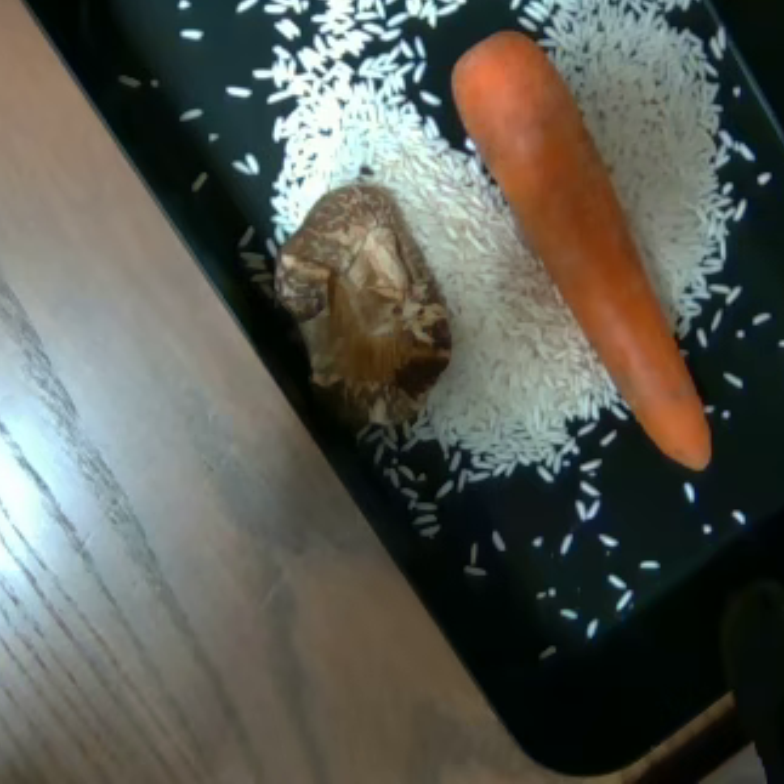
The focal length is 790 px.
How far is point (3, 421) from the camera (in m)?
0.22
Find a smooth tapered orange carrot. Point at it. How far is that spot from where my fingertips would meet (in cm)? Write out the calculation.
Where the fingertips would meet: at (348, 626), depth ≈ 9.5 cm
Smooth tapered orange carrot: at (520, 112), depth ≈ 21.0 cm
Forward = object depth - fingertip depth = 21.0 - 9.5 = 11.5 cm
Right of the fingertips ≈ 4.5 cm
Down from the fingertips ≈ -9.6 cm
Distance = sqrt(forward^2 + right^2 + down^2) = sqrt(11.5^2 + 4.5^2 + (-9.6)^2) = 15.6 cm
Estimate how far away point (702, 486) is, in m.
0.25
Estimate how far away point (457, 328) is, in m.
0.23
